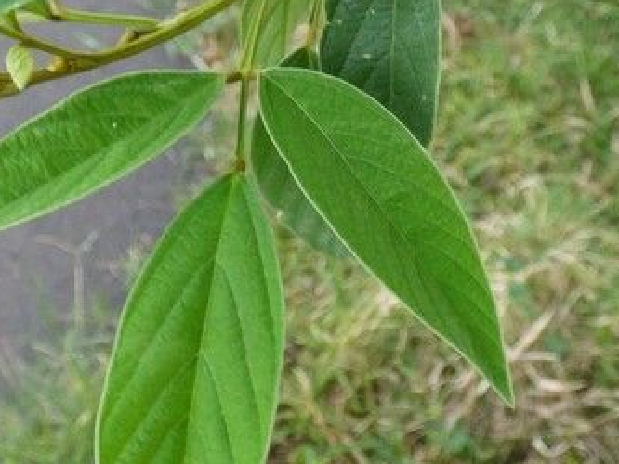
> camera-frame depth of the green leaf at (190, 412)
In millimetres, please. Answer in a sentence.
From the lens, the green leaf at (190, 412) is about 352 millimetres away.
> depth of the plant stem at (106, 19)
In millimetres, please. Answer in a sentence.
From the lens, the plant stem at (106, 19) is about 362 millimetres away.
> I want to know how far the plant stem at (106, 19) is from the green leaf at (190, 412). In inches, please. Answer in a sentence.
The distance from the plant stem at (106, 19) to the green leaf at (190, 412) is 2.9 inches.
